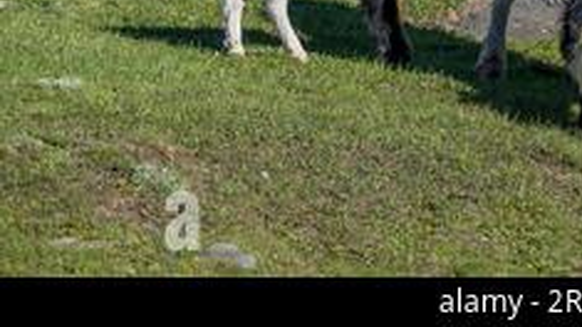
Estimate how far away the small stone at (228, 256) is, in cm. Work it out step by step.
Endpoints: (200, 250), (257, 265)
True span ≈ 30.0 cm
Span in the image = √((257 − 200)² + (265 − 250)²) = 59 px
Focal length ≈ 2200 px
Distance from the camera = focal length × true span / span in the image = 2200 × 30.0 / 59 = 1118.6 cm
